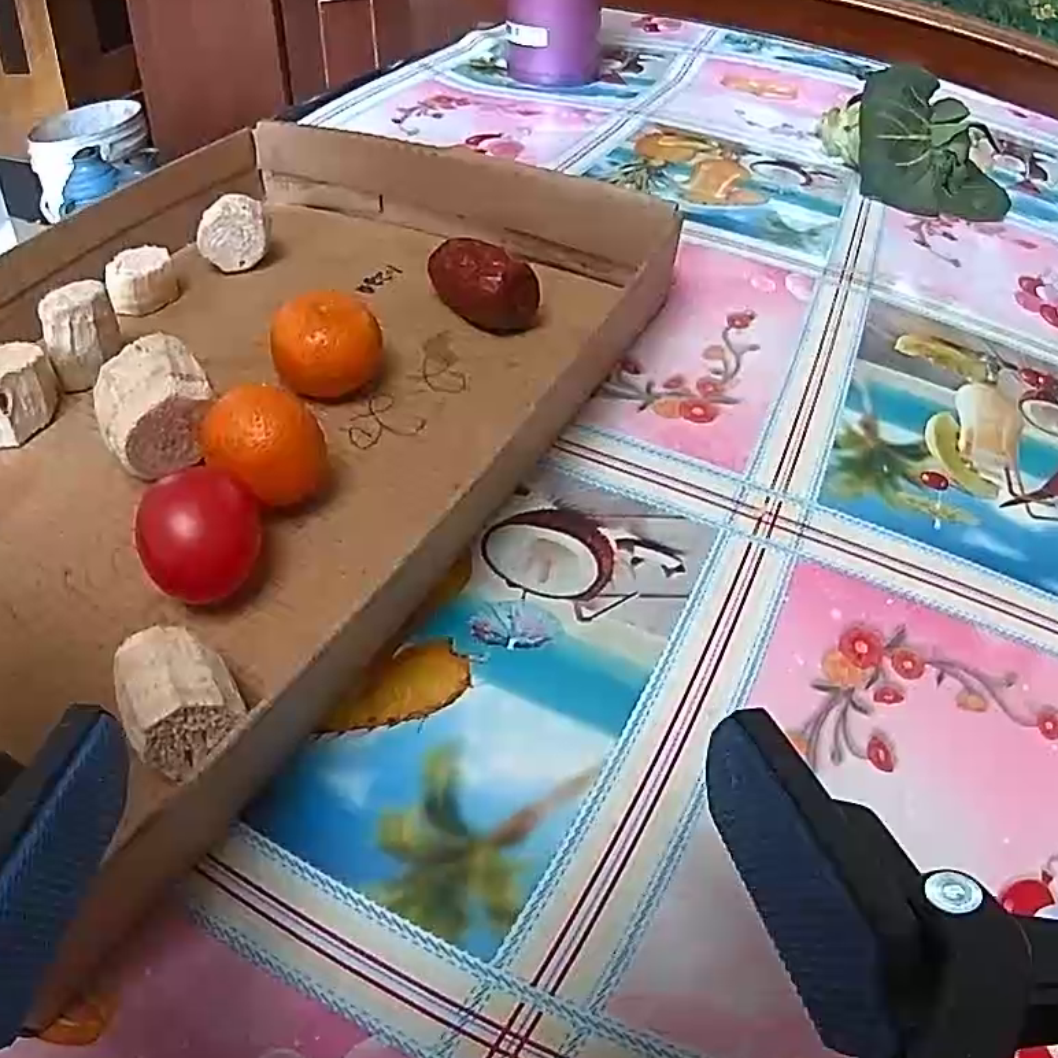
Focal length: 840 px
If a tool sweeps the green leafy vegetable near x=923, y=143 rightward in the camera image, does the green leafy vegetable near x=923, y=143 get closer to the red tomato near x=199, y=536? no
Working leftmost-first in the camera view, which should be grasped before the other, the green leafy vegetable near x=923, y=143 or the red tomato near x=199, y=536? the red tomato
